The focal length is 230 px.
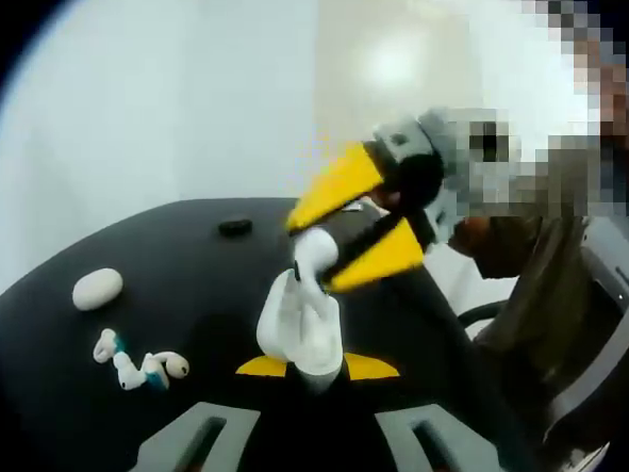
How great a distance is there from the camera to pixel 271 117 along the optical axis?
2.205 feet

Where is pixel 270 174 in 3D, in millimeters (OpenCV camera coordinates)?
(-148, -210, 738)

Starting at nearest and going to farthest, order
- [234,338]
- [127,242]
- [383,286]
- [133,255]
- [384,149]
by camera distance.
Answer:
[384,149], [234,338], [383,286], [133,255], [127,242]

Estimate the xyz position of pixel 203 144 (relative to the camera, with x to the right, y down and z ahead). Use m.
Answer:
(-0.402, -0.339, 0.704)

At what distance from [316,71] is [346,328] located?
2.511 ft

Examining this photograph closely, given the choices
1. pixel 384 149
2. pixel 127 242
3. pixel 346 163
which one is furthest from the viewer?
pixel 127 242

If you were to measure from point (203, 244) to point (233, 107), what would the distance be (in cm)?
59.8

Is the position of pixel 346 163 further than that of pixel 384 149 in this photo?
No

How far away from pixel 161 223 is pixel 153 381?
17.62 inches

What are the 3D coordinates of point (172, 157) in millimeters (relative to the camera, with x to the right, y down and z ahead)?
(-529, -303, 689)

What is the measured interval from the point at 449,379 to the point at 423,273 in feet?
0.497

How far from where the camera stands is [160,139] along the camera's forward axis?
599 millimetres

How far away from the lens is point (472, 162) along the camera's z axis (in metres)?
0.120

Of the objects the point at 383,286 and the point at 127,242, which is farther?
the point at 127,242

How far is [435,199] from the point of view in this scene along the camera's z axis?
0.123m

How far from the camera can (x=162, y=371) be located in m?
0.084

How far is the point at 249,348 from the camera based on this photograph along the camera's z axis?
4.92 inches

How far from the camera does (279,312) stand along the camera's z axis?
9.9cm

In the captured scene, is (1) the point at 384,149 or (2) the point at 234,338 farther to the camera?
(2) the point at 234,338

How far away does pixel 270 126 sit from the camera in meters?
0.683

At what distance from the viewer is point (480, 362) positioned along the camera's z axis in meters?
0.102

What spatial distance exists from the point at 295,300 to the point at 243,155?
73.0 centimetres

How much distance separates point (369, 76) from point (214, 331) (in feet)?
2.610
